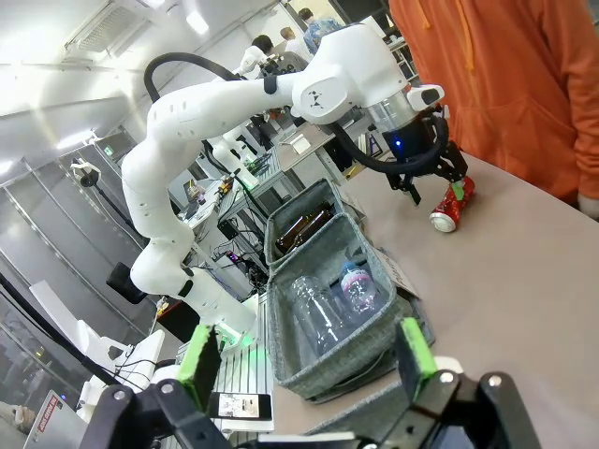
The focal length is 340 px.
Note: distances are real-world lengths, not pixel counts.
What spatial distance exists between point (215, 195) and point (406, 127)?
2.279 m

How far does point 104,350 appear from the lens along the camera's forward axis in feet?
3.274

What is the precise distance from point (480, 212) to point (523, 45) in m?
0.321

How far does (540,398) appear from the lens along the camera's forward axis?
27.1 cm

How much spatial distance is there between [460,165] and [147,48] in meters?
4.133

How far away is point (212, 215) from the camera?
91.80 inches

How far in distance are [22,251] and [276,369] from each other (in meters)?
3.641

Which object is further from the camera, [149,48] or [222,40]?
[222,40]

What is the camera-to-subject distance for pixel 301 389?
44.4cm

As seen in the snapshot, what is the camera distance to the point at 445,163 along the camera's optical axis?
1.697ft

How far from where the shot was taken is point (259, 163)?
110.43 inches

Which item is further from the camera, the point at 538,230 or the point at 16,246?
the point at 16,246

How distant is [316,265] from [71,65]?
3.208 m

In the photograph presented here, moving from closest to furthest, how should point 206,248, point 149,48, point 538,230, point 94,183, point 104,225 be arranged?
point 538,230
point 94,183
point 206,248
point 149,48
point 104,225

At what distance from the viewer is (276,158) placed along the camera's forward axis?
2473 mm

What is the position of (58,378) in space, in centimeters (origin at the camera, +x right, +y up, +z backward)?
(-235.6, -141.0, -247.0)

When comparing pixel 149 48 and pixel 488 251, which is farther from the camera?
pixel 149 48

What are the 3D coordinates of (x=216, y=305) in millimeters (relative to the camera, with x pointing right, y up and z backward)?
(-247, -212, -960)

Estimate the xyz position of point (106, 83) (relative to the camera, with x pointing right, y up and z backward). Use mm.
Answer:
(-2368, 1831, -3358)

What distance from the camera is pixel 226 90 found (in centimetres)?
52.6

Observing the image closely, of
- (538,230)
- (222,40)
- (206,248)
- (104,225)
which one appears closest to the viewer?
(538,230)

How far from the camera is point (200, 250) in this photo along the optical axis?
7.873 ft

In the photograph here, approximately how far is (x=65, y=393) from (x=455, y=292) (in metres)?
3.531
